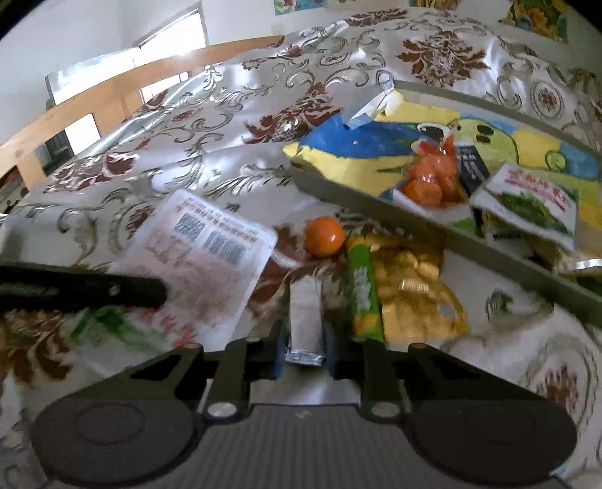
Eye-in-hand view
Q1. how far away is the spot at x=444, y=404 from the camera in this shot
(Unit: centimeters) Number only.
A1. 5.3

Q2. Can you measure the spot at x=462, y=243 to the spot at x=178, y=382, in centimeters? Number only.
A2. 20.3

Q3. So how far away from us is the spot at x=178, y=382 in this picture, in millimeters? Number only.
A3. 63

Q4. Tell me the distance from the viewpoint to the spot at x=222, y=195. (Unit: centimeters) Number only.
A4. 29.0

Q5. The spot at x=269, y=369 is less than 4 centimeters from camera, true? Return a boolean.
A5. false

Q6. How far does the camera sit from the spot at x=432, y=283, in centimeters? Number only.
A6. 18.7

